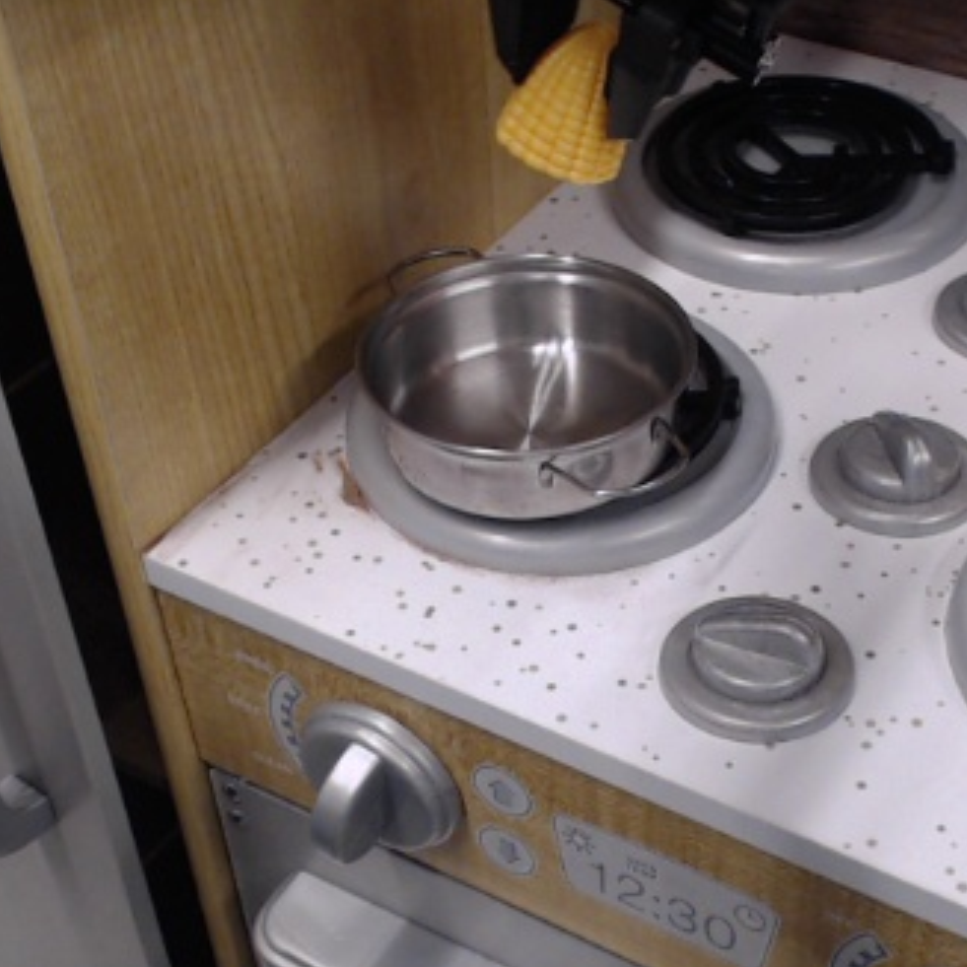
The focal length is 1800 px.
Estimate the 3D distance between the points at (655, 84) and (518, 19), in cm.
4.4
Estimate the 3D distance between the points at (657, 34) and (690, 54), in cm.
1.6
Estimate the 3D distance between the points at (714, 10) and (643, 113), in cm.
3.5
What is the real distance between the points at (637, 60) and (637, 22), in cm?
1.2
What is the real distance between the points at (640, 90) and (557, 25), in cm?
4.9
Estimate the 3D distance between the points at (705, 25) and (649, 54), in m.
0.016
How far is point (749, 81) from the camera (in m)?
0.461
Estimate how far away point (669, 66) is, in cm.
46.2
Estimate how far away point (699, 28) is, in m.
0.457
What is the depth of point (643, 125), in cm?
48.8
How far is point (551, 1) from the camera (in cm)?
49.3
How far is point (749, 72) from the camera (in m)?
0.459
